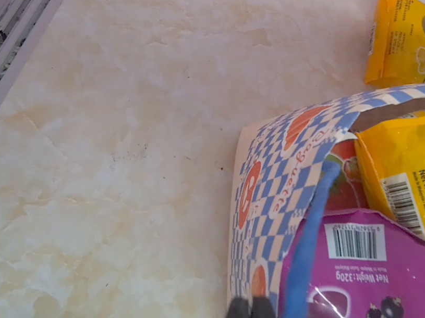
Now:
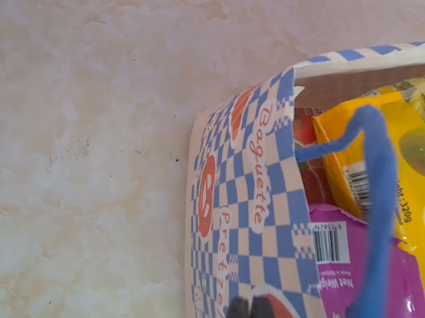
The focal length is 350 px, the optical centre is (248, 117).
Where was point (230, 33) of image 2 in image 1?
[273, 58]
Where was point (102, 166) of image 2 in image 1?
[157, 168]
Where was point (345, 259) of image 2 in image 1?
[382, 257]
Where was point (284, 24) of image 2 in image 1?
[322, 54]
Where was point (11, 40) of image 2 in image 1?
[87, 54]
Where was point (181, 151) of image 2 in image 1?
[225, 161]
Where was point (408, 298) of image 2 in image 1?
out of view
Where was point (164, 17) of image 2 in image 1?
[215, 41]
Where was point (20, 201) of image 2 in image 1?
[86, 193]
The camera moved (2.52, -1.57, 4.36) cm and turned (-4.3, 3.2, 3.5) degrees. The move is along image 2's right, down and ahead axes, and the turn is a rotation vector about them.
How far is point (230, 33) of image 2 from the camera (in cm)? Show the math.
Same point in image 1: (273, 58)
Lens distortion: small, but non-square pixels can throw off triangulation
Estimated depth ≈ 46.3 cm
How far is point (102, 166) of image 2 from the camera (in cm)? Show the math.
Same point in image 1: (157, 168)
Lens distortion: small
Without the rotation = (157, 168) rotated by (4.3, -3.2, -3.5) degrees = (139, 148)
Disparity in x = 139 − 102 = 37 px
Pixels from centre = 139 − 248 = -109 px
Depth = (focal length × move right − pixels from centre × move ahead) ÷ disparity = (350 × 2.52 − (-109) × 4.36) ÷ 37 = (882 − (-475.24)) ÷ 37 = 1357.24 ÷ 37 = 36.7 cm
